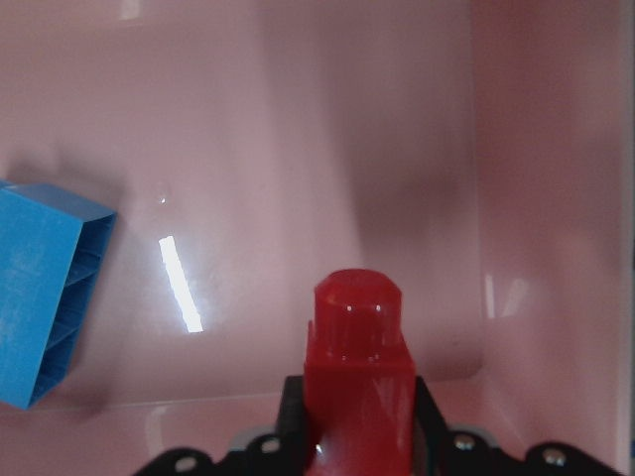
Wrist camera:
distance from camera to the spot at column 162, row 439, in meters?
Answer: 0.216 m
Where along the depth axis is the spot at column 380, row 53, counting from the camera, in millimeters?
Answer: 213 mm
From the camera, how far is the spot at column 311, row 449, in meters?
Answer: 0.133 m
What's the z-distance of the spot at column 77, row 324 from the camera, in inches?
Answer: 8.9 in
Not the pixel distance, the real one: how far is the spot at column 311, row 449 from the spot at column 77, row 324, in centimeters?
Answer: 15.0 cm
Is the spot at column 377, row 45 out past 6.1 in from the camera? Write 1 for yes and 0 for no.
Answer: 1
